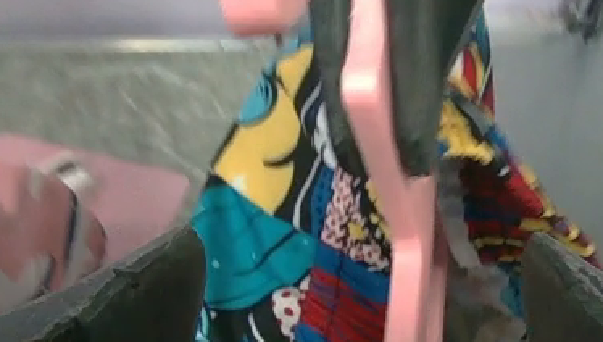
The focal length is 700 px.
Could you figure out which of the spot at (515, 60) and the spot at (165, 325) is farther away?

the spot at (515, 60)

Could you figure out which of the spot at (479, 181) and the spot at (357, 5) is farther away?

the spot at (479, 181)

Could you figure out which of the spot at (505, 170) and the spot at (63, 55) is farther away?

the spot at (63, 55)

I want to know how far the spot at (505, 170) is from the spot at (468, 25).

roughly 4.1 cm

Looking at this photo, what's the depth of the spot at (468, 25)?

Close to 15.8 cm.

